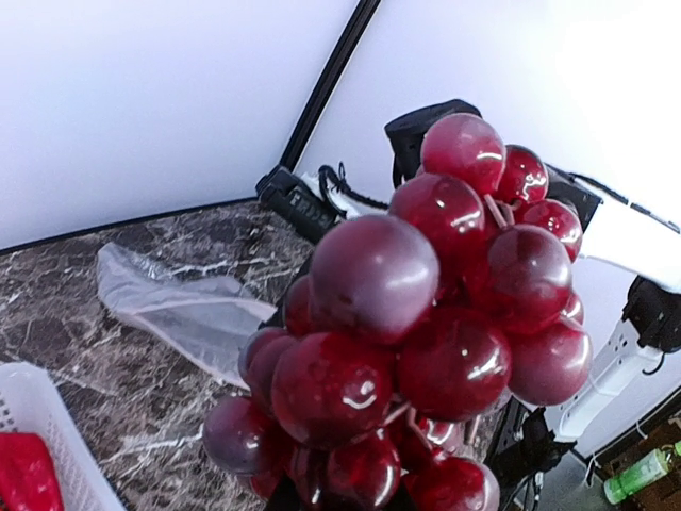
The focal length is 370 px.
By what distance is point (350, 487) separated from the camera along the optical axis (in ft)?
0.200

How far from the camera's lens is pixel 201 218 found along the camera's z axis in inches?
26.75

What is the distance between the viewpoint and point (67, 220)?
486 millimetres

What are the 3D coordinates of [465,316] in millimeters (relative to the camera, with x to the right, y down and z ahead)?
(24, 11, 62)

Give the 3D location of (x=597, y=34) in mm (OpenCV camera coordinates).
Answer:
(476, -397, 446)

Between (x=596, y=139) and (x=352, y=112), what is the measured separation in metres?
0.510

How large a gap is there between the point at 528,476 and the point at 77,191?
2.822 feet

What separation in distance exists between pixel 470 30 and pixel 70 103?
27.57 inches

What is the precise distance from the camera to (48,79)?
0.329m

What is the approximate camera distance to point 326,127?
0.811 metres

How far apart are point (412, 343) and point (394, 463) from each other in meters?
0.025

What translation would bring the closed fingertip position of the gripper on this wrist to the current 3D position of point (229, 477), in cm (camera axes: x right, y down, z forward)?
(-11.5, 18.8, 24.9)

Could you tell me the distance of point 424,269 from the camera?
6.1 cm

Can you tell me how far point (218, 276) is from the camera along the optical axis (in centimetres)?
58.6

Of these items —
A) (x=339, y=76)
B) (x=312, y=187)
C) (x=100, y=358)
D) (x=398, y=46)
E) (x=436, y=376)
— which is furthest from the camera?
(x=339, y=76)

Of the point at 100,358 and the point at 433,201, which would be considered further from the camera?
the point at 100,358

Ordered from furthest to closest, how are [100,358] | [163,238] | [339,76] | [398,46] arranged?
[339,76] > [398,46] > [163,238] > [100,358]

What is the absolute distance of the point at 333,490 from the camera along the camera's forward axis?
6.3 centimetres

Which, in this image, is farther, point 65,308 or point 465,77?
point 465,77

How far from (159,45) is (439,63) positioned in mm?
517

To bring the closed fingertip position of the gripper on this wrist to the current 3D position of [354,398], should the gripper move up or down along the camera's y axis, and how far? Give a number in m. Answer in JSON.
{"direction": "up", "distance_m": 0.030}

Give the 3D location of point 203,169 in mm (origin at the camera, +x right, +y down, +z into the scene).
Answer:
(-250, -170, 674)

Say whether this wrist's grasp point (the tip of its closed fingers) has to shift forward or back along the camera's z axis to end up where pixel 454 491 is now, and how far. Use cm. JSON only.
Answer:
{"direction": "back", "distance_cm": 2.7}

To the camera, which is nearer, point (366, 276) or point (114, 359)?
point (366, 276)

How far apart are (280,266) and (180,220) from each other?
0.210m

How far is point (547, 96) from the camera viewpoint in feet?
1.776

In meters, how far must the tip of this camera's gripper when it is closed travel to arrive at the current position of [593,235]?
0.267
